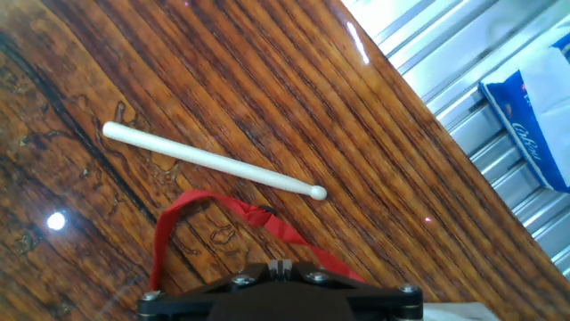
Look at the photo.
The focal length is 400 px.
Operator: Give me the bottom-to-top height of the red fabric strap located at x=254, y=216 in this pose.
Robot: Its top is 2.2 cm up.
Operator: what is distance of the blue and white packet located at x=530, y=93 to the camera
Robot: Around 37.5 cm.
